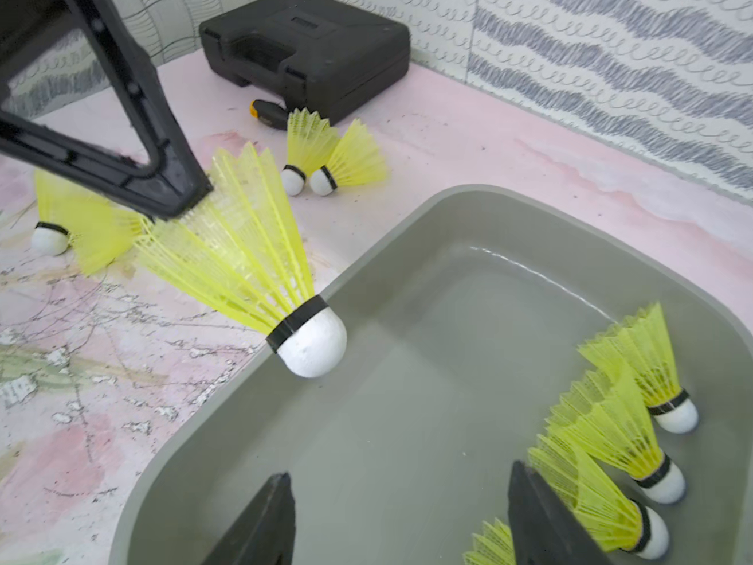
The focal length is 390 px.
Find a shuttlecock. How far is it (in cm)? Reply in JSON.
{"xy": [634, 343], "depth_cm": 25.8}
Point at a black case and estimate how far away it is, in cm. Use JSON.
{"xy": [325, 54], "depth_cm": 46.6}
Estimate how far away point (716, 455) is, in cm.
23.6
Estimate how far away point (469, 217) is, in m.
0.343
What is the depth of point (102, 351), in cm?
30.4
